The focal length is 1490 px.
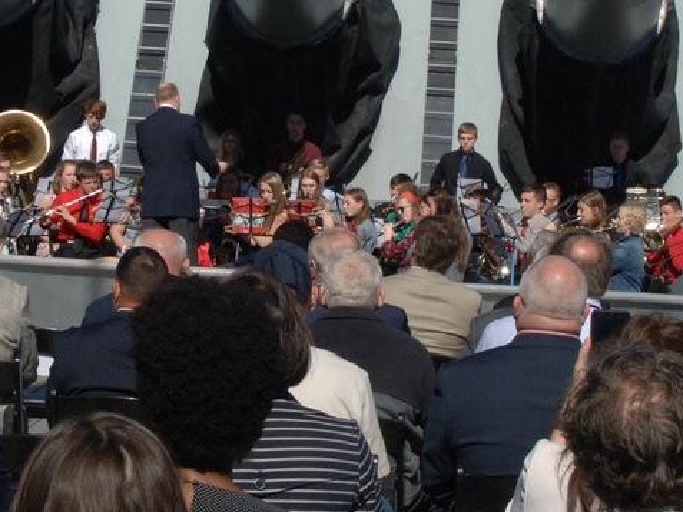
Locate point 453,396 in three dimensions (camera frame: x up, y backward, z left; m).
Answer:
(-0.35, -3.74, -0.28)

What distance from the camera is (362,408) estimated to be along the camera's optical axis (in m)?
3.67

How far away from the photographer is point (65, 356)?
4.11 metres

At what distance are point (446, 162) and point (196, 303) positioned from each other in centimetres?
717

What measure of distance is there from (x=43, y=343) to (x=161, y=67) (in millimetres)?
4967

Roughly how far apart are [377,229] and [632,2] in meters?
2.05

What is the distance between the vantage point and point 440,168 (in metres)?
9.76

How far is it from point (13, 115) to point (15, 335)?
5.06 meters

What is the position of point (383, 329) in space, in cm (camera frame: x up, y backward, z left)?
(-21, -433, -12)

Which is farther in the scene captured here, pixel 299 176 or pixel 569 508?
pixel 299 176

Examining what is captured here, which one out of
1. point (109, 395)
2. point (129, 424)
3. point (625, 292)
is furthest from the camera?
point (625, 292)

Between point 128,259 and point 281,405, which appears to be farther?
point 128,259

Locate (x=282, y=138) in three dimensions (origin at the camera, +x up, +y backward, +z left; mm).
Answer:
(779, -9803, 387)

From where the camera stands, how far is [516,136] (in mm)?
10133

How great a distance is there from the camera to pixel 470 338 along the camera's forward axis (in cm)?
524

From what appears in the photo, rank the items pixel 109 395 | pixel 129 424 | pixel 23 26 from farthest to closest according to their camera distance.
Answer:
pixel 23 26
pixel 109 395
pixel 129 424

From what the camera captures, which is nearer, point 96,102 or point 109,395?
point 109,395

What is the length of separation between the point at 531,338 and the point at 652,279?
467 cm

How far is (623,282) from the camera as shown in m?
7.56

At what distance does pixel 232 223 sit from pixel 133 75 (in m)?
1.99

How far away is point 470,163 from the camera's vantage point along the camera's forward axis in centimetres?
972

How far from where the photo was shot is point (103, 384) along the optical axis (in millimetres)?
4079

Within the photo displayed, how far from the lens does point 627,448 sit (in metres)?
2.41
